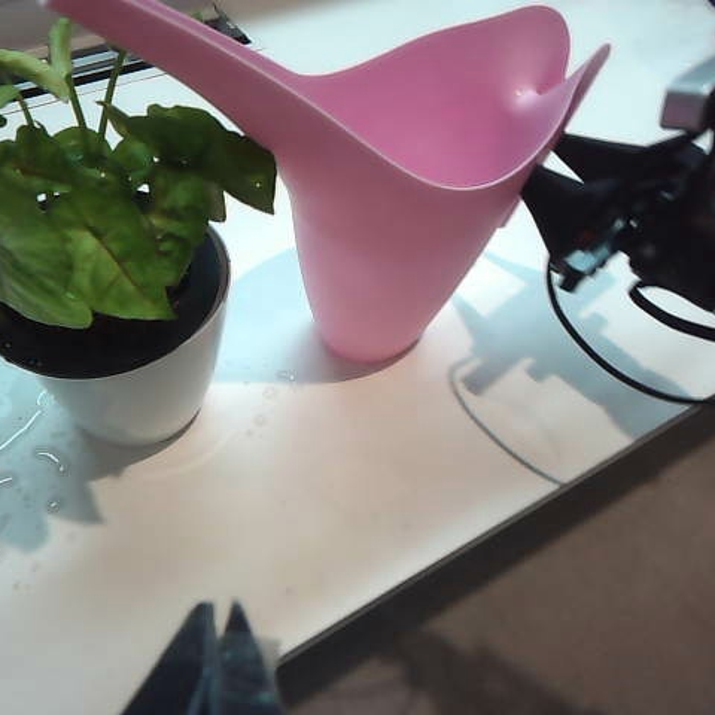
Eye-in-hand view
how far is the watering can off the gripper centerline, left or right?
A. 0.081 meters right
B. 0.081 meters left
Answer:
A
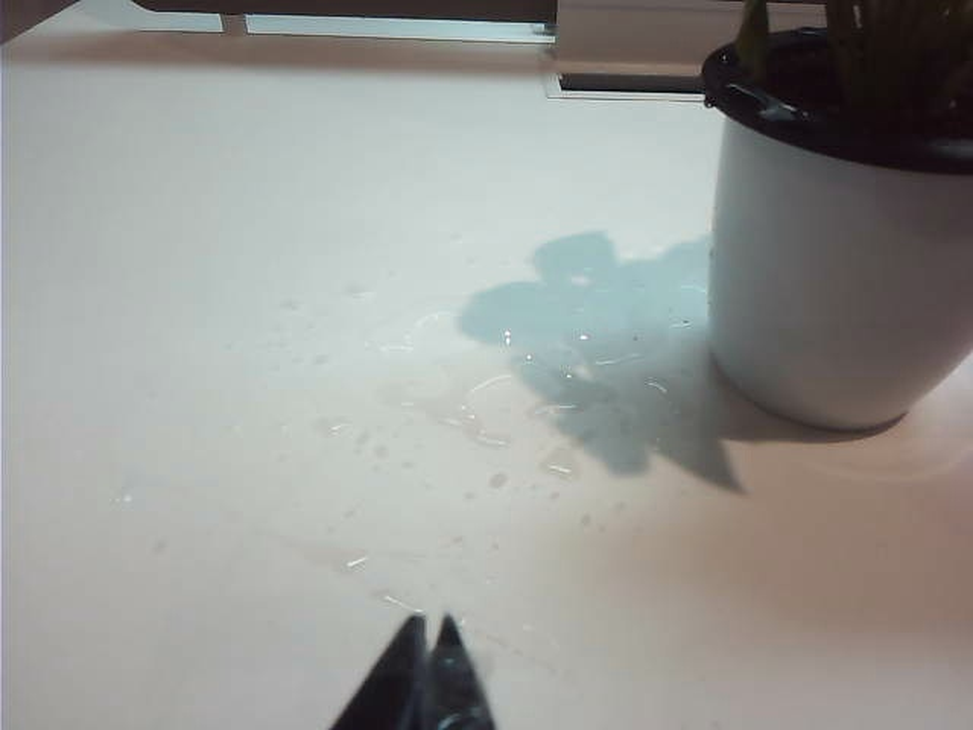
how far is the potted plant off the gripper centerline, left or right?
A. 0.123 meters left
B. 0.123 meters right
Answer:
B
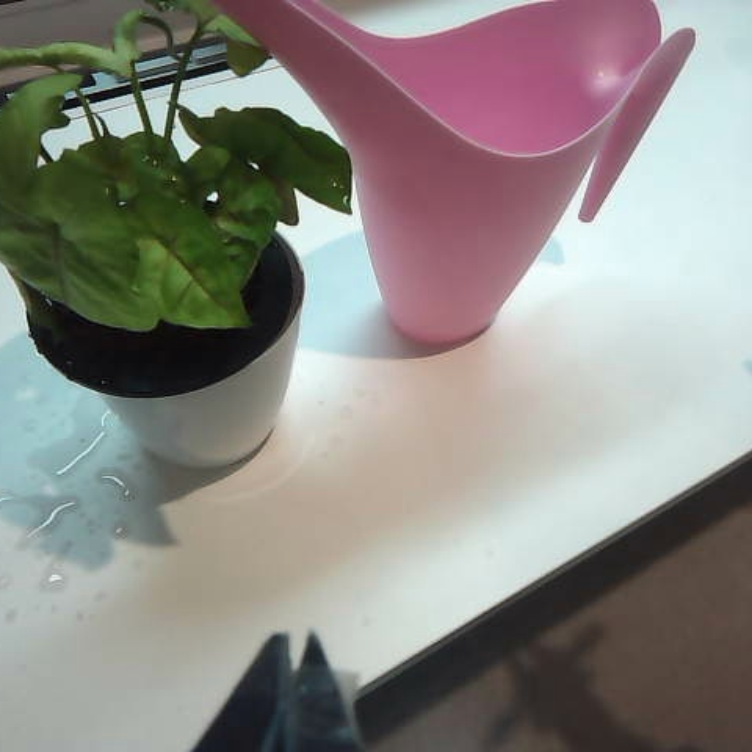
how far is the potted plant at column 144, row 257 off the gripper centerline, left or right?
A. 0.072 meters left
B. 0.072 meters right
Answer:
A
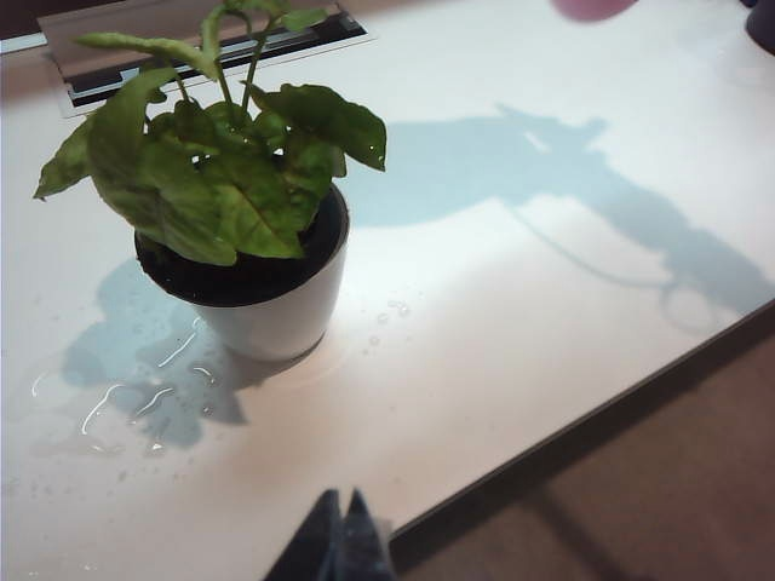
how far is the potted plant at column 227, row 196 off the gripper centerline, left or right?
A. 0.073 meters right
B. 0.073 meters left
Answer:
B
